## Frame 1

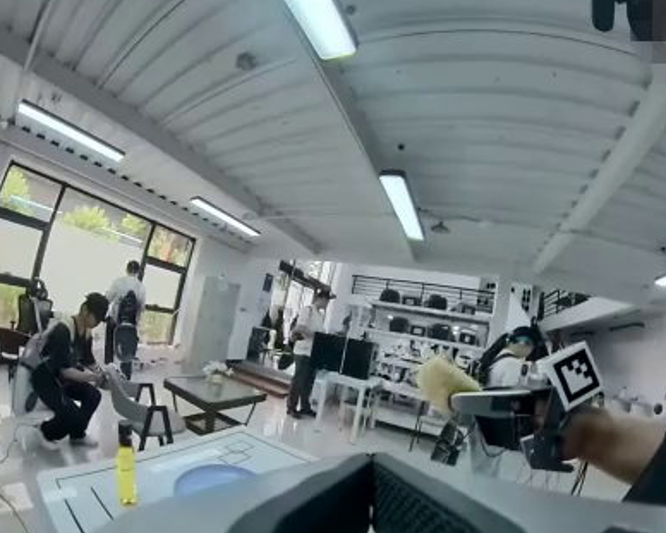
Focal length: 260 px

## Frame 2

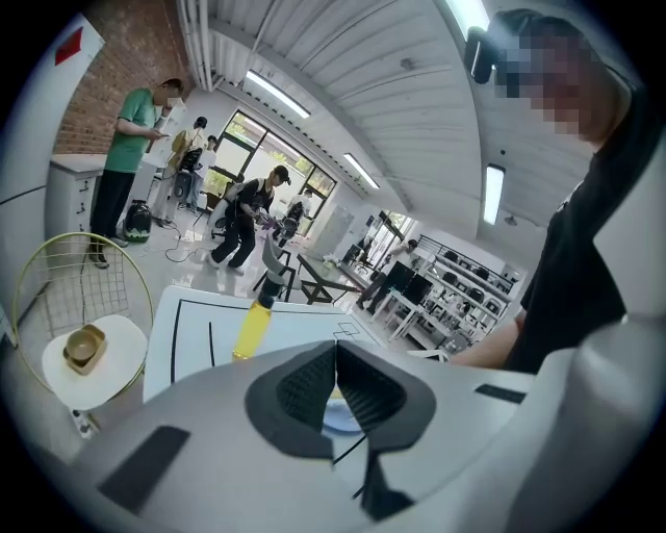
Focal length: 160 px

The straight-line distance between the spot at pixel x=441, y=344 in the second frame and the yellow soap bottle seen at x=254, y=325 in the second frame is 12 feet.
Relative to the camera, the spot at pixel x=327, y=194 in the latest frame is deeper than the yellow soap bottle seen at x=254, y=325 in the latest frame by 15 feet.
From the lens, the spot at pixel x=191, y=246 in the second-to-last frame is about 16 feet away.
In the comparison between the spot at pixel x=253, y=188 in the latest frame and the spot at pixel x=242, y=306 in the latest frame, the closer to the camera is the spot at pixel x=242, y=306 in the latest frame.
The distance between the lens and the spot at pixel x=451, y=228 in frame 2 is 11 feet.
